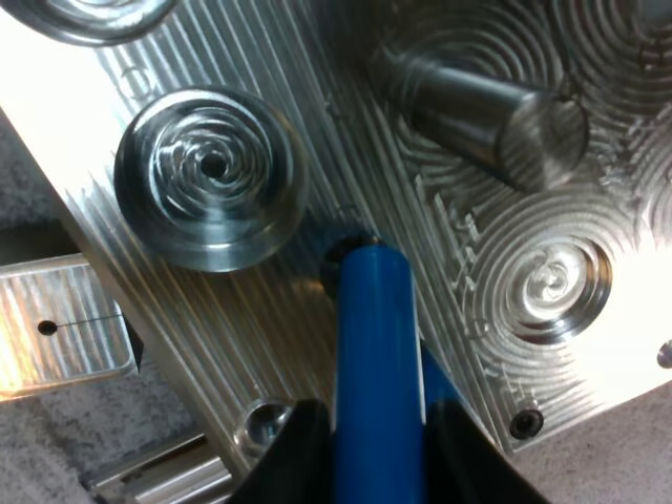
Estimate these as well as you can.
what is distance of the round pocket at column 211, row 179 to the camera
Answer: approximately 14.2 cm
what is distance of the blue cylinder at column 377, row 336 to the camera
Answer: approximately 11.8 cm
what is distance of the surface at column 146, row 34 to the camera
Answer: approximately 12.5 cm
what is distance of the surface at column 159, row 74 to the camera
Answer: approximately 12.8 cm
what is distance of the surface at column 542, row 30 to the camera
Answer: approximately 14.0 cm
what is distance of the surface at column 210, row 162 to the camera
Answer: approximately 14.0 cm
